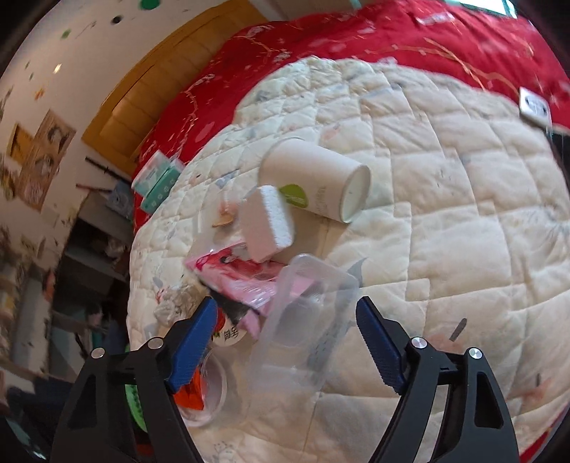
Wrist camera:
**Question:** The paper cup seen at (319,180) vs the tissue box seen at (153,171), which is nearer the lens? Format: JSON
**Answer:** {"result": "paper cup"}

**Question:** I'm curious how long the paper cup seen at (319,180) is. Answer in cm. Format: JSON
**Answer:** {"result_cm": 9.8}

